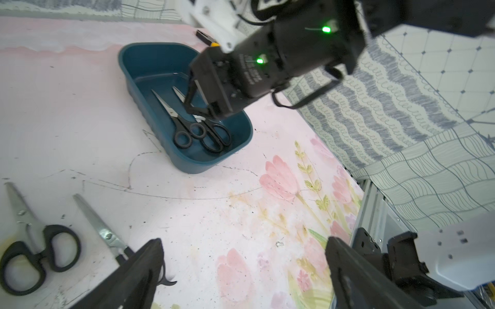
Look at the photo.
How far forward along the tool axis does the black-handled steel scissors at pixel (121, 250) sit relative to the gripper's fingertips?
It's 8.0 cm.

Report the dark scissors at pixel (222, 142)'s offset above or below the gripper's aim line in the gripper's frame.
It's 5.9 cm down in the gripper's frame.

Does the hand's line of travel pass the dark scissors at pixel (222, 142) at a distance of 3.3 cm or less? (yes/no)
No

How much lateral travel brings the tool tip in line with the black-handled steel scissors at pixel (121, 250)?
15.5 cm left or so.

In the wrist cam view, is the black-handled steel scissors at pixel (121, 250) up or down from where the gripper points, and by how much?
Nudge it 11.6 cm down.

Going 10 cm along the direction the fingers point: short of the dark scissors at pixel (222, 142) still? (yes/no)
Yes

